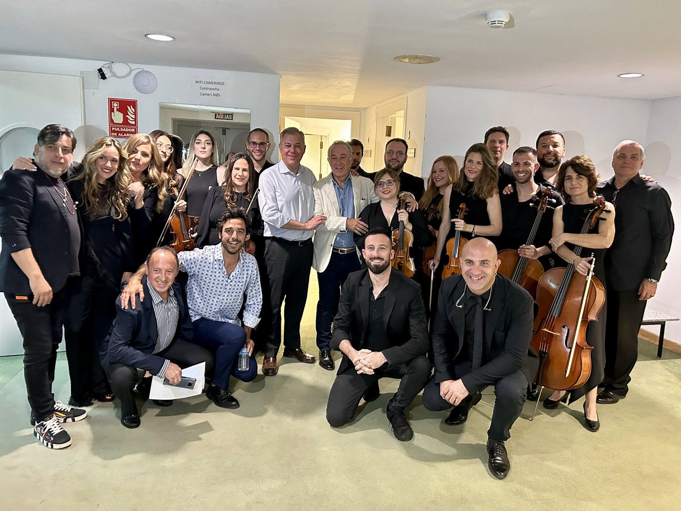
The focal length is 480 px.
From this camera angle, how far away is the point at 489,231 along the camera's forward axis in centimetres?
308

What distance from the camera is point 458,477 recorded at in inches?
89.8

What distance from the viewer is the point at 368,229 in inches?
128

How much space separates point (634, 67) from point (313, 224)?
255 cm

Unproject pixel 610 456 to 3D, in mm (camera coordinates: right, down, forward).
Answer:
(1400, 1044, 2516)

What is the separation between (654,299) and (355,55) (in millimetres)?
3814

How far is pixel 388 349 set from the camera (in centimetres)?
262

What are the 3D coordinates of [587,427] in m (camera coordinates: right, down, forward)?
(1.42, 0.99, 2.79)

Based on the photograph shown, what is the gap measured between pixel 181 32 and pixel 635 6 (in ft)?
8.11

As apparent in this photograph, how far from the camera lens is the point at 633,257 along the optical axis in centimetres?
304

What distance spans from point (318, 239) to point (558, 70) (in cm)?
224

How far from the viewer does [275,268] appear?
321 centimetres

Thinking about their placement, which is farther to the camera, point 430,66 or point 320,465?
point 430,66

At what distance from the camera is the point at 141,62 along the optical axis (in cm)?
403

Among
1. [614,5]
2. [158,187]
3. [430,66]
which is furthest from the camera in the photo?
[430,66]

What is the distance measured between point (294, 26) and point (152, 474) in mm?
2453

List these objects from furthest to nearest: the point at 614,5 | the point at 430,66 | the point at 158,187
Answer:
the point at 430,66 > the point at 158,187 > the point at 614,5

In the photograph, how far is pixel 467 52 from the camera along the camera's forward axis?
325cm

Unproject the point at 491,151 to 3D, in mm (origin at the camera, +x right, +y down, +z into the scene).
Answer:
(1133, -780, 3633)

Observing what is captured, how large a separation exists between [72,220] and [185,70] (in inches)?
90.0

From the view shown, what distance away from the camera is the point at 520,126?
4840 millimetres

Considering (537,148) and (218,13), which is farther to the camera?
(537,148)

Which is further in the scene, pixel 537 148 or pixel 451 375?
pixel 537 148
